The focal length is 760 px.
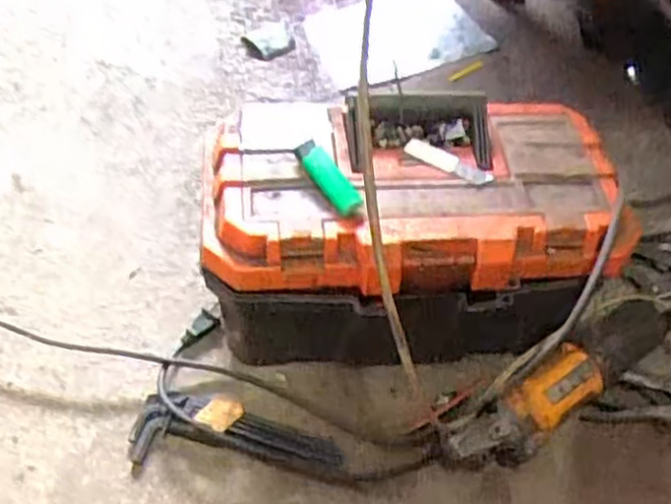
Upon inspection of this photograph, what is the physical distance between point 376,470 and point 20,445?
337mm

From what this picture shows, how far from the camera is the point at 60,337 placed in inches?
31.50

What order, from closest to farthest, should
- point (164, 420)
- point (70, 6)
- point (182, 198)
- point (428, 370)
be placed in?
point (164, 420) → point (428, 370) → point (182, 198) → point (70, 6)

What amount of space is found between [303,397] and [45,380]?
0.257 meters

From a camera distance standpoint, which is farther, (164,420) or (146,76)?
(146,76)

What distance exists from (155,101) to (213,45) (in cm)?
15.6

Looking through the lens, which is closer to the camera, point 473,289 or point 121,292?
point 473,289

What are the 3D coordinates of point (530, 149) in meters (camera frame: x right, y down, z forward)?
(0.184, -0.097, 0.712)

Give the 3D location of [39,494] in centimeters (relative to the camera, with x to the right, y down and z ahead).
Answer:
(-26.9, 22.1, 70.2)

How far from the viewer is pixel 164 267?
2.848ft

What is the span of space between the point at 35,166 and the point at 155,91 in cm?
20.8

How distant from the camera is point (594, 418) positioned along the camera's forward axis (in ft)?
2.521

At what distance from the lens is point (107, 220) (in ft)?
2.994

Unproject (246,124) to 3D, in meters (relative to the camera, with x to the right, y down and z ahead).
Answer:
(-0.083, -0.120, 0.725)

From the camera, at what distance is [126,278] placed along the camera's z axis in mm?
857

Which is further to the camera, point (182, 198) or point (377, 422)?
point (182, 198)

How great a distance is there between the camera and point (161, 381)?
76.2 cm

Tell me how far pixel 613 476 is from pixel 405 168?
37.1 cm

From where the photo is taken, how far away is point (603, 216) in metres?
0.658

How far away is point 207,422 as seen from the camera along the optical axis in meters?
0.729

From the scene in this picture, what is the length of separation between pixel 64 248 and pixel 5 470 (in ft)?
0.869

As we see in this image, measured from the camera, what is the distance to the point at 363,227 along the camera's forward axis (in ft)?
2.092

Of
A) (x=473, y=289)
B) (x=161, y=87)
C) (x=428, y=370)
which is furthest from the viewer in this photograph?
(x=161, y=87)
